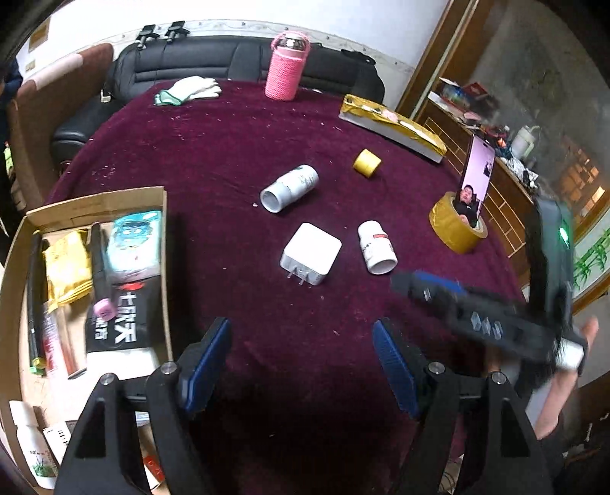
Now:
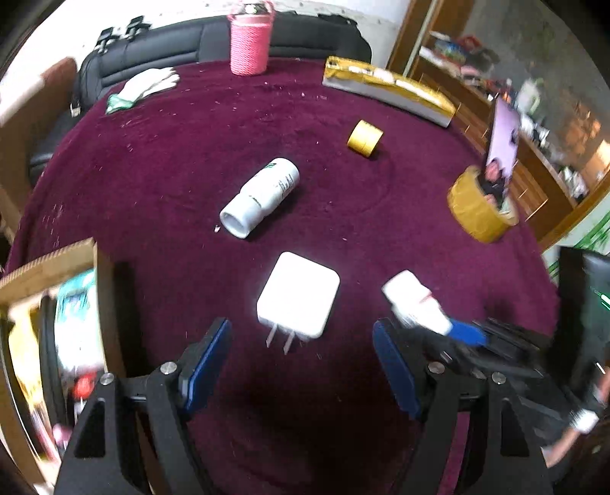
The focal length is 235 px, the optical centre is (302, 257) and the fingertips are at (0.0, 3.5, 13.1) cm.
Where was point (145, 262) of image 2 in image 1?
[194, 217]
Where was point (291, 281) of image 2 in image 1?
[308, 240]
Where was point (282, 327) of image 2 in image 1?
[300, 266]
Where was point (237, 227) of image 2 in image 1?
[272, 204]
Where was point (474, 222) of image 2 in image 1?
[448, 234]
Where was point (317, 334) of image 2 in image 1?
[324, 274]
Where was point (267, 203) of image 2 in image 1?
[295, 192]
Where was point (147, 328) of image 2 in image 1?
[193, 259]
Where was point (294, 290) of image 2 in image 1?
[311, 244]
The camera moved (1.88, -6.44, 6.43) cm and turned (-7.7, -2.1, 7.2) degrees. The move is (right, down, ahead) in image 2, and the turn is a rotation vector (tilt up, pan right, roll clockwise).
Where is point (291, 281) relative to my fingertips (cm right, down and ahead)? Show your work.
Match in image 1: (308, 240)
Lens distortion: small
Corrected for the turn = (308, 240) rotated by (7.7, 2.1, -7.2) degrees = (313, 207)
Disparity in y = 207 - 281 = -74 px
Pixels from centre = 207 - 257 = -50 px
Depth = (focal length × move down - pixels from centre × move ahead) / disparity = (235 × (-6.44) - (-50) × 6.43) / (-74) = (-1513.4 - (-321.5)) / (-74) = -1191.9 / (-74) = 16.1 cm
Right of the camera = (x - centre x) × depth / focal length = (291 - 302) × 16.1 / 235 = -0.8 cm
Down from the camera = (y - centre y) × depth / focal length = (281 - 257) × 16.1 / 235 = 1.6 cm
Offset = (right, down, depth) - fingertips = (-0.8, 1.6, 16.1) - (0.0, 3.5, 13.1) = (-0.8, -1.9, 3.0) cm
Between the fingers? no
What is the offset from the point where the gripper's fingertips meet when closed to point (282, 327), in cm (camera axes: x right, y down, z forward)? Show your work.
Match in image 1: (300, 266)
Lens distortion: small
Corrected for the turn = (300, 266) rotated by (7.7, 2.1, -7.2) degrees = (308, 234)
Disparity in y = 234 - 327 = -93 px
Pixels from centre = 234 - 257 = -23 px
Depth = (focal length × move down - pixels from centre × move ahead) / disparity = (235 × (-6.44) - (-23) × 6.43) / (-93) = (-1513.4 - (-147.89)) / (-93) = -1365.51 / (-93) = 14.7 cm
Right of the camera ≈ -1.3 cm
Down from the camera ≈ 4.5 cm
Offset = (right, down, depth) - fingertips = (-1.3, 4.5, 14.7) - (0.0, 3.5, 13.1) = (-1.3, 1.0, 1.6) cm
Between the fingers? maybe
